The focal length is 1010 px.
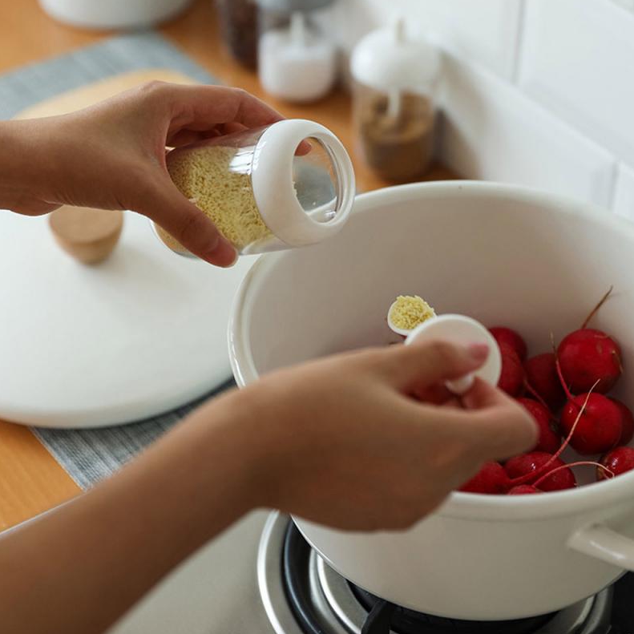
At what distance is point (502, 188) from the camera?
71 centimetres

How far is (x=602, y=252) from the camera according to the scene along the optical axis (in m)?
0.70

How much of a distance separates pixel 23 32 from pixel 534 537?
3.48 ft

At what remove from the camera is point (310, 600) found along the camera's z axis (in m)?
0.69

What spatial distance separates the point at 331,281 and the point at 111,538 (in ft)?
1.12

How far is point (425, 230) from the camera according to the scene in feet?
2.41

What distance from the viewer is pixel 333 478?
1.44ft

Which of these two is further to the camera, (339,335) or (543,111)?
(543,111)

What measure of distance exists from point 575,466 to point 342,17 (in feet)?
2.09

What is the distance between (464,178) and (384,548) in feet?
1.98

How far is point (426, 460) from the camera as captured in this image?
0.44 metres

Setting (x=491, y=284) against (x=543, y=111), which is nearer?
(x=491, y=284)

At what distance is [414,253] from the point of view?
0.75 metres

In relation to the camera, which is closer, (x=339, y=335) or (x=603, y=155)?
(x=339, y=335)

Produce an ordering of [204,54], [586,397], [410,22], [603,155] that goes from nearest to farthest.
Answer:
[586,397] < [603,155] < [410,22] < [204,54]

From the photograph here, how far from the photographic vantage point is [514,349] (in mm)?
754

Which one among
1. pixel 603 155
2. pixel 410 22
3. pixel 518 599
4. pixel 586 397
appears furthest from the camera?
pixel 410 22

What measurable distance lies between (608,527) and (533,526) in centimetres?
5

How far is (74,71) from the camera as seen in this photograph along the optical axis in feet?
4.03

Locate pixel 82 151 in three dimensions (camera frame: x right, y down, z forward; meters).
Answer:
(-0.15, -0.11, 0.65)

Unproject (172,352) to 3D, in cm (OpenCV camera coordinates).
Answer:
(-12, 3, 86)

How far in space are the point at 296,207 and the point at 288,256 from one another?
8 cm

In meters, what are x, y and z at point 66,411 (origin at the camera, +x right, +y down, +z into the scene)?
(-0.20, 0.08, 0.81)
